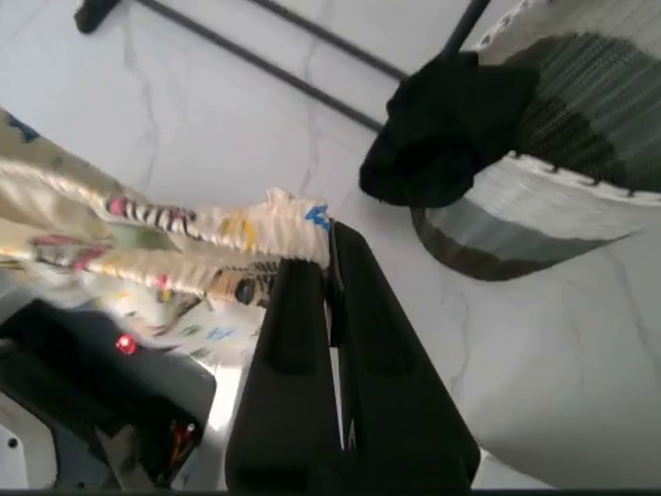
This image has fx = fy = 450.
Q1. Looking at this photo, is the spot at pixel (579, 181) or the spot at pixel (282, 156) farther from where the picture was taken?
A1. the spot at pixel (282, 156)

Q2. Looking at this photo, what's the depth of the spot at pixel (262, 35) (inches)?
A2. around 39.2 inches

Q3. What distance is the spot at pixel (274, 102) from the camera at (inches)?
A3. around 37.8 inches

Q4. What depth would a depth sensor at the camera report for the spot at pixel (183, 112) (inches)?
A4. around 36.2 inches

Q5. I'd like the distance from the camera to the spot at pixel (201, 189). Report lengths in inches.
A5. around 34.9 inches

